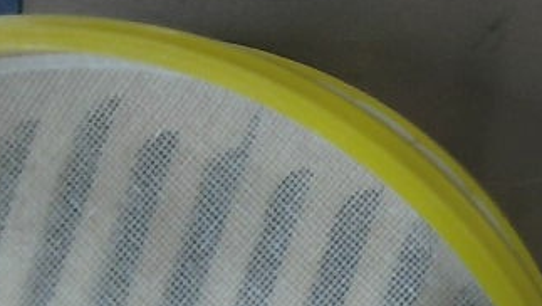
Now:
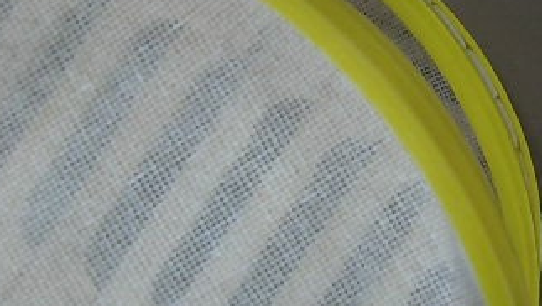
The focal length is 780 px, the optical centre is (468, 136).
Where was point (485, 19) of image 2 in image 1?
out of view
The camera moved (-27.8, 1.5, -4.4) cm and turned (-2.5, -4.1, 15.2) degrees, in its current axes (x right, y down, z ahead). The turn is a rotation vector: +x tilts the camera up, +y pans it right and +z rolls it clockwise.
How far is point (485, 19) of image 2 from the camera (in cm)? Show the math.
Same point in image 1: out of view, so can't triangulate
Depth by eye ≈ 26.3 cm
